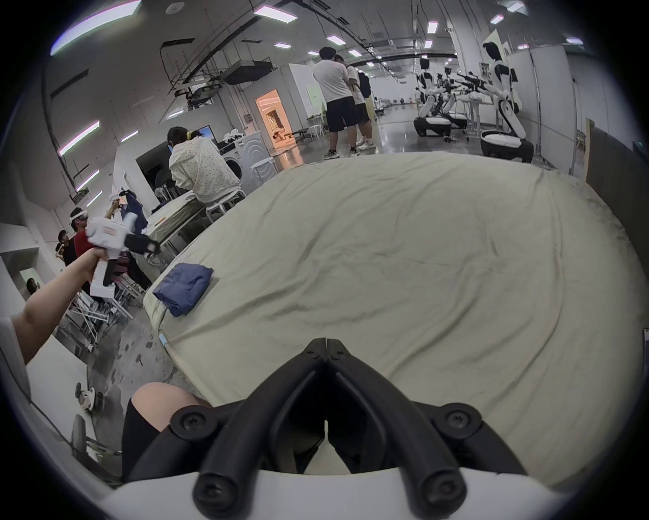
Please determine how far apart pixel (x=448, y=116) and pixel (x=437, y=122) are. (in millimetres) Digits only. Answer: 1113
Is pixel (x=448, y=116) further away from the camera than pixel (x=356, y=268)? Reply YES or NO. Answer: YES.
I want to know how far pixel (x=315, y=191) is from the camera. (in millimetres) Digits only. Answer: 723
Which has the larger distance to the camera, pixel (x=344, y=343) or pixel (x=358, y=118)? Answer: pixel (x=358, y=118)
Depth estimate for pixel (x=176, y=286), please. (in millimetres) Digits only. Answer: 437
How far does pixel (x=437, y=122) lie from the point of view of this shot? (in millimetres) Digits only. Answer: 2489
